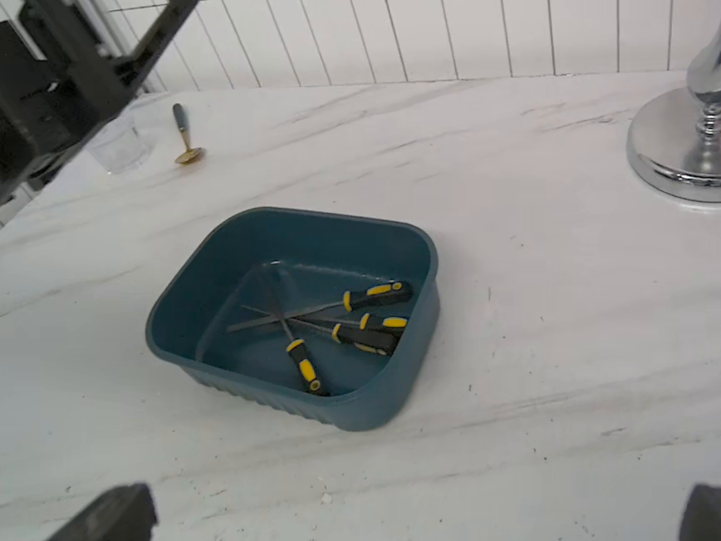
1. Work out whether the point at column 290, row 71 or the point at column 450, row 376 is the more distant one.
The point at column 290, row 71
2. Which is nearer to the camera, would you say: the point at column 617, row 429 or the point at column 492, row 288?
The point at column 617, row 429
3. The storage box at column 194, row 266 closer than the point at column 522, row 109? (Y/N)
Y
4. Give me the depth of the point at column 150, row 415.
536 millimetres
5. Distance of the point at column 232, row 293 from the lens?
586 millimetres
